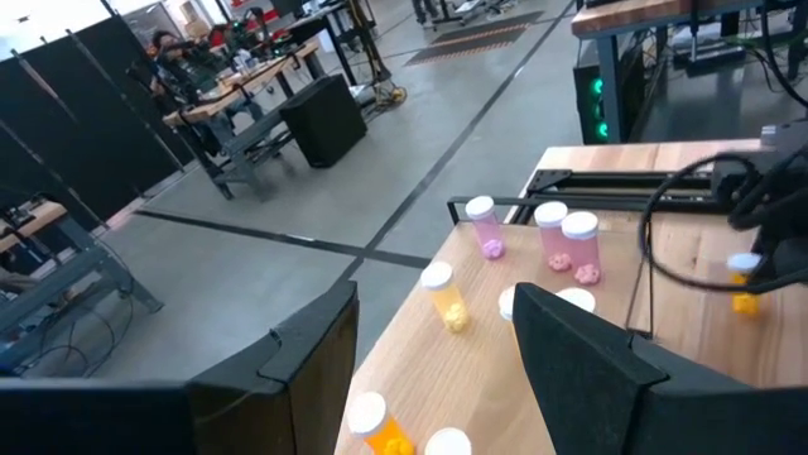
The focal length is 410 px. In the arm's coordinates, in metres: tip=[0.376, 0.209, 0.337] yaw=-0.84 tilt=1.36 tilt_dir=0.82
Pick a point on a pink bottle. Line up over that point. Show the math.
Pink bottle: pixel (481, 214)
Where the gripper would land: below the image
Offset right in the image ~ 0.011 m
Offset up in the image ~ 0.246 m
Image right, in the arm's axes = (cos(yaw), sin(yaw)) = (cos(-0.84), sin(-0.84)) = (0.667, -0.745)
Image up, in the arm's axes = (-sin(yaw), cos(yaw)) = (0.745, 0.667)
Move = offset right * image right + offset up * image up = 0.011 * (0.667, -0.745) + 0.246 * (0.745, 0.667) = (0.191, 0.156) m
New position = tip + move = (0.376, 0.209) + (0.191, 0.156) = (0.567, 0.365) m
Distance to move = sqrt(0.191**2 + 0.156**2) = 0.247 m
Already lined up (within 0.02 m)? 0.247 >= 0.02, so no
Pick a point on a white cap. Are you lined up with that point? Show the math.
White cap: pixel (578, 225)
Where the gripper would land: below the image
Offset right in the image ~ 0.079 m
Offset up in the image ~ 0.186 m
Image right, in the arm's axes = (cos(yaw), sin(yaw)) = (cos(-0.84), sin(-0.84)) = (0.667, -0.745)
Image up, in the arm's axes = (-sin(yaw), cos(yaw)) = (0.745, 0.667)
Move = offset right * image right + offset up * image up = 0.079 * (0.667, -0.745) + 0.186 * (0.745, 0.667) = (0.191, 0.065) m
New position = tip + move = (0.376, 0.209) + (0.191, 0.065) = (0.567, 0.274) m
Distance to move = sqrt(0.191**2 + 0.065**2) = 0.202 m
Lined up (within 0.02 m)? 0.202 >= 0.02, so no
